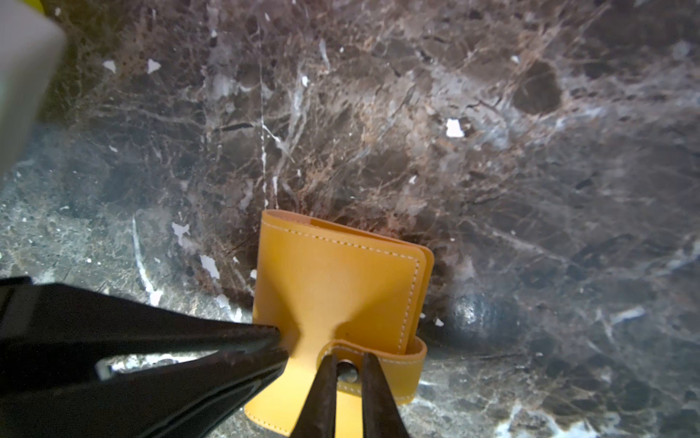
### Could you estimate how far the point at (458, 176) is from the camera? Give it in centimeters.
approximately 10.1 centimeters

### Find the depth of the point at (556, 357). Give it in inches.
approximately 4.1 inches

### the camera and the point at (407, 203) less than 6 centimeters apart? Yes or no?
no

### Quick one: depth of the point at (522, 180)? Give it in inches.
approximately 3.8 inches

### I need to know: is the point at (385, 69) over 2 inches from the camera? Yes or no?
yes

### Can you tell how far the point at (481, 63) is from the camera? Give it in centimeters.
approximately 9.3 centimeters

